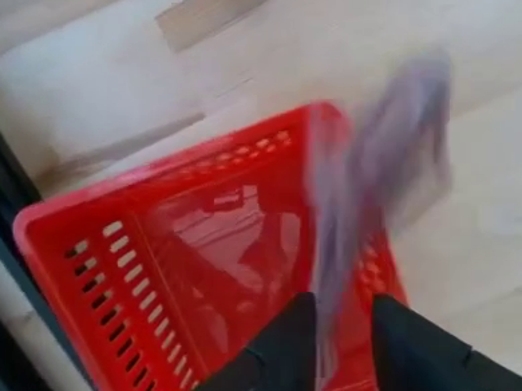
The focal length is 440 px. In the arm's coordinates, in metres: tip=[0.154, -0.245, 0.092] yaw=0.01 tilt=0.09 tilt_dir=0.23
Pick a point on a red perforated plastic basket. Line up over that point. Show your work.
Red perforated plastic basket: pixel (159, 279)
Spot straight below the gripper: (309, 213)
Offset right in the picture ~ -0.071 m
Offset up in the picture ~ -0.032 m
Picture right, in the arm's axes = (cos(yaw), sin(yaw)) = (cos(0.01), sin(0.01)) = (1.000, 0.010)
Picture up, in the arm's axes = (-sin(yaw), cos(yaw)) = (-0.010, 1.000)
Move = offset right * picture right + offset up * picture up = -0.071 * (1.000, 0.010) + (-0.032) * (-0.010, 1.000) = (-0.071, -0.033) m
Goal = tip + move = (0.154, -0.245) + (-0.071, -0.033) = (0.083, -0.278) m
Distance to move = sqrt((-0.071)**2 + (-0.033)**2) = 0.078 m
Lined up before the move (within 0.02 m)? 0.078 >= 0.02, so no
